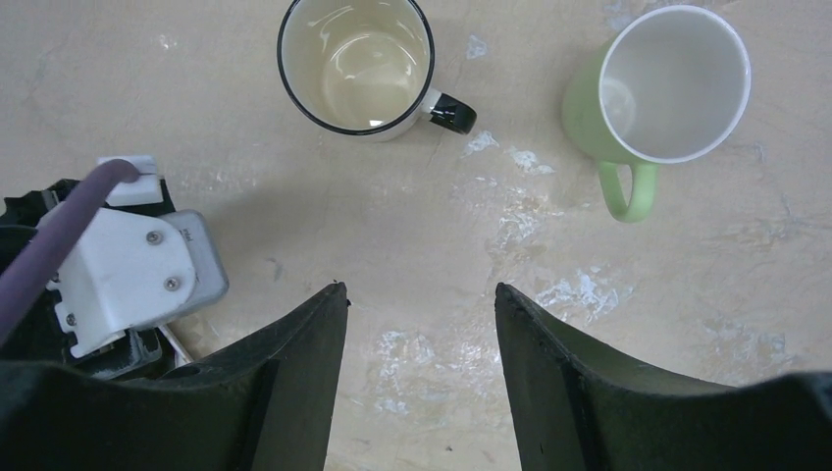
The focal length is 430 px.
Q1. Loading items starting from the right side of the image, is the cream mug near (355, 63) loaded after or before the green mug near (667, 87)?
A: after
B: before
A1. A

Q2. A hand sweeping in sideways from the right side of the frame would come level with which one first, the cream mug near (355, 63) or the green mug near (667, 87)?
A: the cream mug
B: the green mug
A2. B

